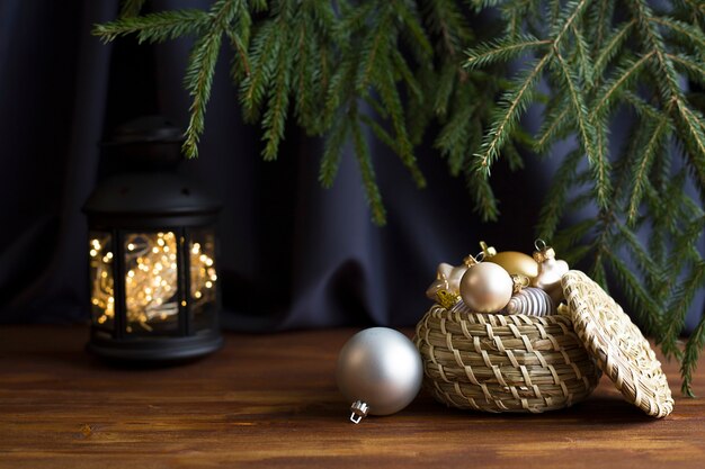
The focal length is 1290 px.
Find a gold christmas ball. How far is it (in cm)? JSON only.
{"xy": [485, 287], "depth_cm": 99.0}
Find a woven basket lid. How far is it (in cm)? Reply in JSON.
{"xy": [617, 345], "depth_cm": 97.0}
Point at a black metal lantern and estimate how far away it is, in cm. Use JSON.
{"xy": [151, 252], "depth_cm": 117.3}
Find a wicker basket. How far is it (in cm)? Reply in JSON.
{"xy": [505, 361], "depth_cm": 97.6}
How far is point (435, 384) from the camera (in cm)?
101.0
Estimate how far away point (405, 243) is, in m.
1.40
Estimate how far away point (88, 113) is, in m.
1.36
